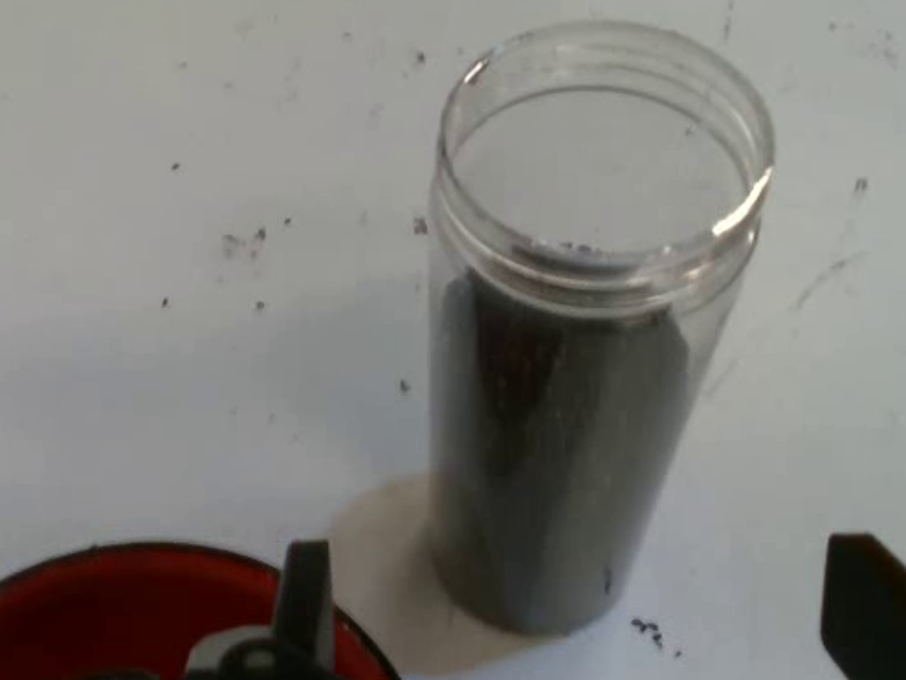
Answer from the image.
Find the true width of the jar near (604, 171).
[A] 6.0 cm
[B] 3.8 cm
A
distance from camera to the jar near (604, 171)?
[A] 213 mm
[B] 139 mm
A
